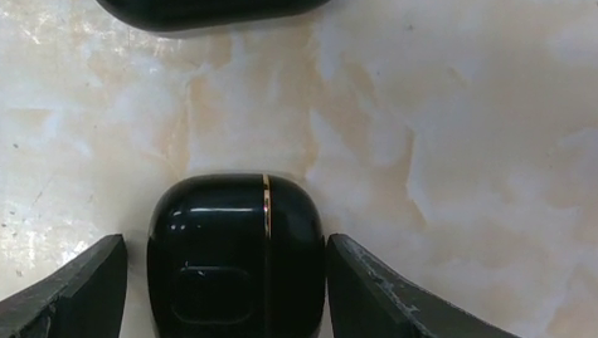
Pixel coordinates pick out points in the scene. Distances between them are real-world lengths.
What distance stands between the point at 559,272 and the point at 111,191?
5.10 inches

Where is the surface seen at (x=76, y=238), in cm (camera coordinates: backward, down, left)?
(-14.6, 1.9, 6.2)

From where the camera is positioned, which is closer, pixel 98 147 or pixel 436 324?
pixel 436 324

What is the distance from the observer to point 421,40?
0.485ft

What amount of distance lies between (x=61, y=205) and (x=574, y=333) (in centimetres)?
15.3

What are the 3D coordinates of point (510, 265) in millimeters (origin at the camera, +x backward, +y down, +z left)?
(-162, 28, -60)

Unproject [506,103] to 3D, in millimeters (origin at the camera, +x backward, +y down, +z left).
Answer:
(-154, -18, -55)

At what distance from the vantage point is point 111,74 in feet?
0.457

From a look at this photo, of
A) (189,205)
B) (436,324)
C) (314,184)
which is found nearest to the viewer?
(436,324)

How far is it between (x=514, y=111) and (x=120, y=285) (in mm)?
115

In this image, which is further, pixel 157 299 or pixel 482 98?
pixel 482 98

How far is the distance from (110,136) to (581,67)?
5.04 inches

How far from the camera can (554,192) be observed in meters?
0.160

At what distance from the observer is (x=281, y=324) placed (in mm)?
135

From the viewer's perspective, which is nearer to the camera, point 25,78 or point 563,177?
point 25,78

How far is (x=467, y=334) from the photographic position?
8.4 centimetres

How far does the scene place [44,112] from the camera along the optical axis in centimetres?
13.9

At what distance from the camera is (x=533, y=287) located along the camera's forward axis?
0.164 metres

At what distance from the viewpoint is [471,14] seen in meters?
0.148

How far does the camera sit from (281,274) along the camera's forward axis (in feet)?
0.437

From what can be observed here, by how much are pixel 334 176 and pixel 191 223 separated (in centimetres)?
4.3

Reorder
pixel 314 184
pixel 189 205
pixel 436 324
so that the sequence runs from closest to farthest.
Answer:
pixel 436 324 < pixel 189 205 < pixel 314 184

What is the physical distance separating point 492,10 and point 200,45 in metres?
0.077
